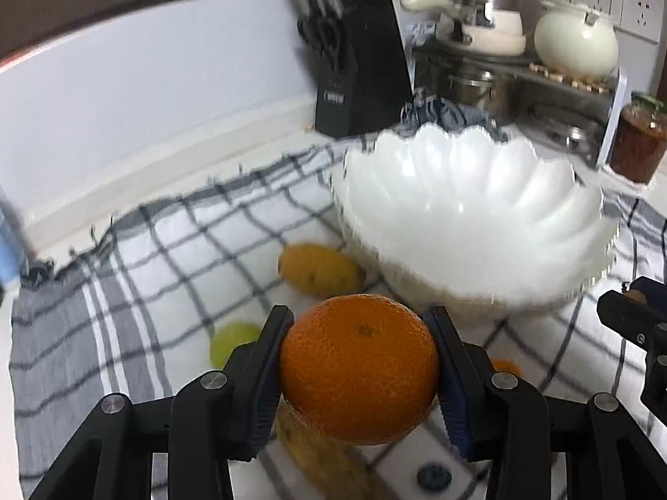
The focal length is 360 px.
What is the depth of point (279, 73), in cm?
52.6
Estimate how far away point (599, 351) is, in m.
0.244
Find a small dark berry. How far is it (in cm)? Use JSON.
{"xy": [433, 476], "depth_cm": 17.2}
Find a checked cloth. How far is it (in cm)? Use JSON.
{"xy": [144, 271], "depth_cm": 32.5}
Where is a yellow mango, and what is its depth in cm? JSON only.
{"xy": [319, 269], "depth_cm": 29.1}
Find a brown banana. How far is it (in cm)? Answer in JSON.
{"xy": [334, 466], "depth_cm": 17.0}
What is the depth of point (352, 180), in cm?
36.1
